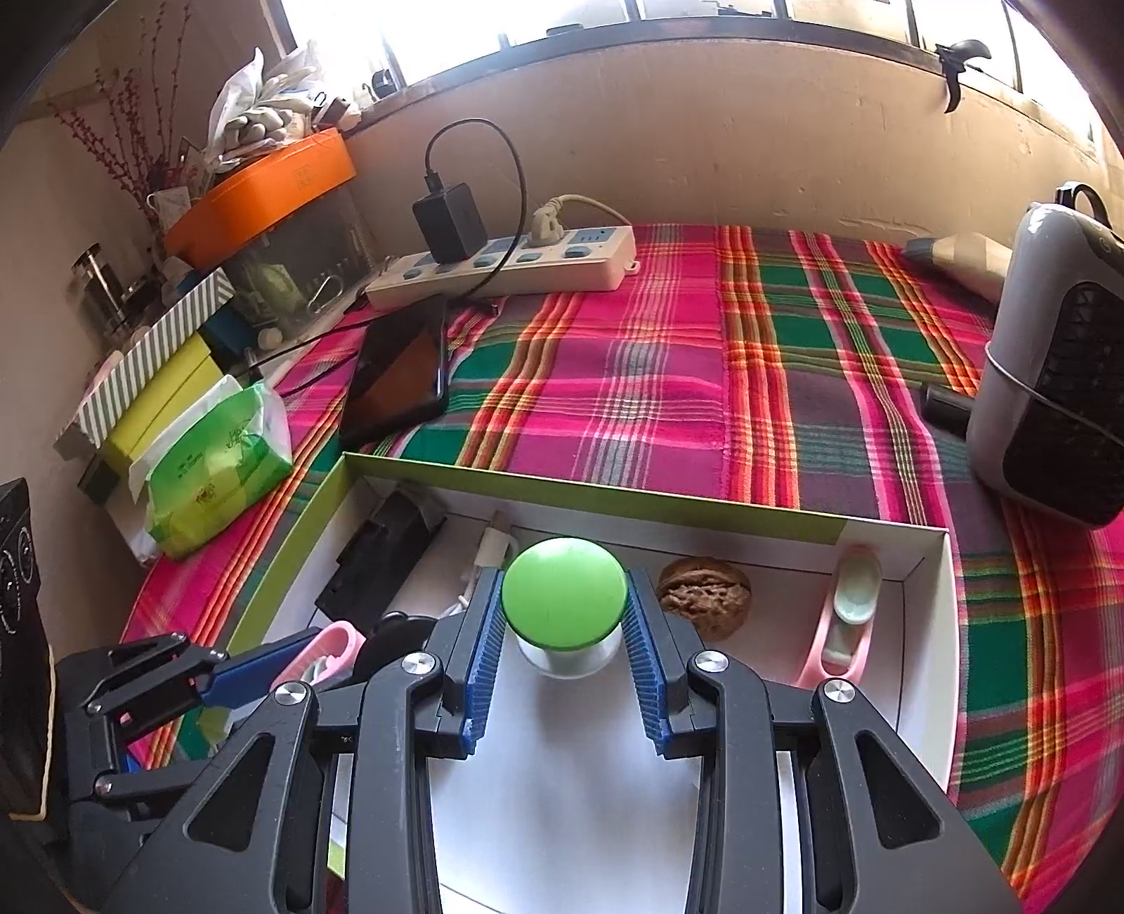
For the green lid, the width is 3.3cm.
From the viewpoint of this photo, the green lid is 11.0cm away.
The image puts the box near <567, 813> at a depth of 10.2cm.
